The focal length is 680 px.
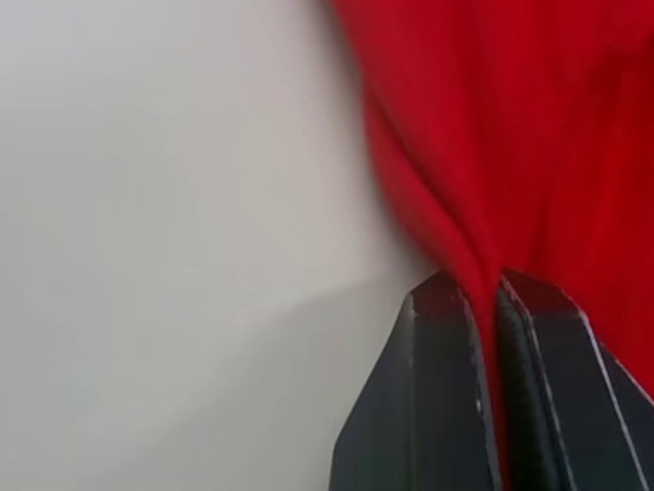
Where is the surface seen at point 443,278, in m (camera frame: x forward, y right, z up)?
(0.085, 0.015, -0.004)

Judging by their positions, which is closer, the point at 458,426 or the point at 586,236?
the point at 458,426

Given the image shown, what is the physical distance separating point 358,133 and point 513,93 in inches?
1.06

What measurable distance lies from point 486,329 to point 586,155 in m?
0.048

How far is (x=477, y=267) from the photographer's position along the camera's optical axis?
0.088 m

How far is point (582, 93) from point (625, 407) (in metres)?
0.073

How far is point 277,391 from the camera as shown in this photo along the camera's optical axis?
0.306 feet

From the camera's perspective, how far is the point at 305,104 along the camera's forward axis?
0.377ft

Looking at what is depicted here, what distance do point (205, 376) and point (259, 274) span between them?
0.054 feet

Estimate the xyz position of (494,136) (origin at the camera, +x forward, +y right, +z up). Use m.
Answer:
(0.106, 0.027, 0.017)

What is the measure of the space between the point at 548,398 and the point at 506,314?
15mm

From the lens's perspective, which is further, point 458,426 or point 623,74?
point 623,74

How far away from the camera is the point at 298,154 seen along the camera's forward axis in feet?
0.361

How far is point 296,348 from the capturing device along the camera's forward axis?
0.097 m

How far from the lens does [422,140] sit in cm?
10.0

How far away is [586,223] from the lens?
0.104 m

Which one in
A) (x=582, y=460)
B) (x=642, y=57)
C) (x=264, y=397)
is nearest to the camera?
(x=582, y=460)

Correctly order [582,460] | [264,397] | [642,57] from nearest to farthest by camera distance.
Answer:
[582,460] → [264,397] → [642,57]

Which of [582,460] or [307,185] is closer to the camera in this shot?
[582,460]

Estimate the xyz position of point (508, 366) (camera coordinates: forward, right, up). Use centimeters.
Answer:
(7.3, 2.0, -1.3)

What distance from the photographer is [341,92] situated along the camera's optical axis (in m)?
0.117

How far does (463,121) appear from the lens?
10.5 cm
